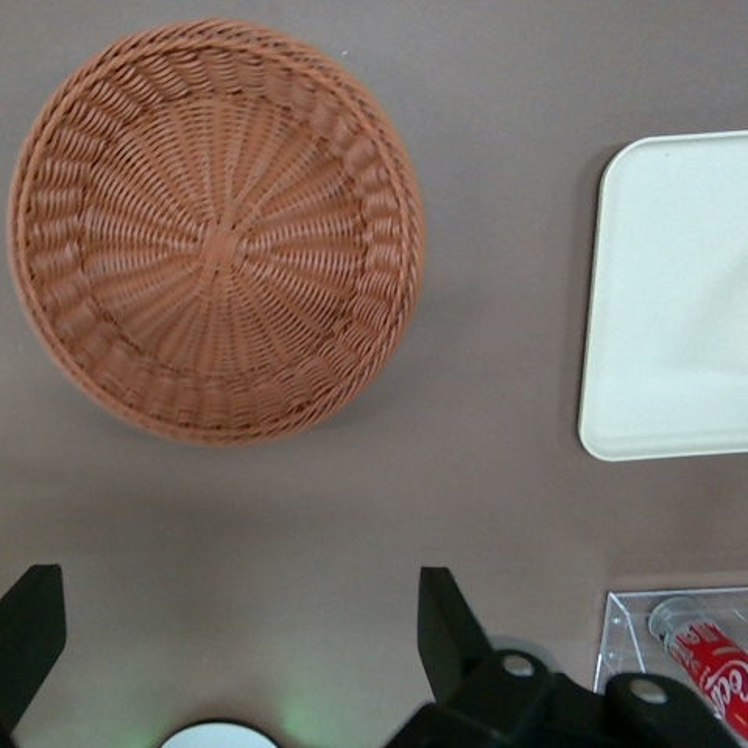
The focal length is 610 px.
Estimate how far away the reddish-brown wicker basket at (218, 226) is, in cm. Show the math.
Real size ≈ 28.6 cm
Opposite edges: (10, 232), (423, 232)
Size in the image = 423 − 10 = 413 px
Distance from the camera = focal length × real size ÷ size in the image = 610 × 28.6 ÷ 413 = 42.2 cm
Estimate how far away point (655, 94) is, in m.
0.442
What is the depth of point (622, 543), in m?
0.565
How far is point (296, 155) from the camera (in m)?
0.441
